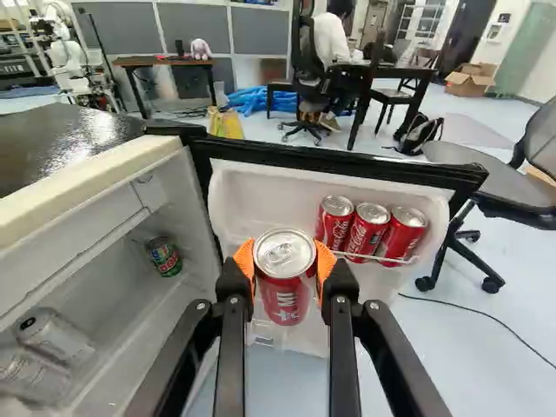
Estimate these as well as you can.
1. After a quarter turn counterclockwise, is the red metal can at pixel (x=285, y=301) above or below the green-and-red can at pixel (x=162, y=257)?
above
2. If the red metal can at pixel (x=285, y=301) and the green-and-red can at pixel (x=162, y=257) swapped places, which way would the red metal can at pixel (x=285, y=301) have to move across the image, left or right?
left
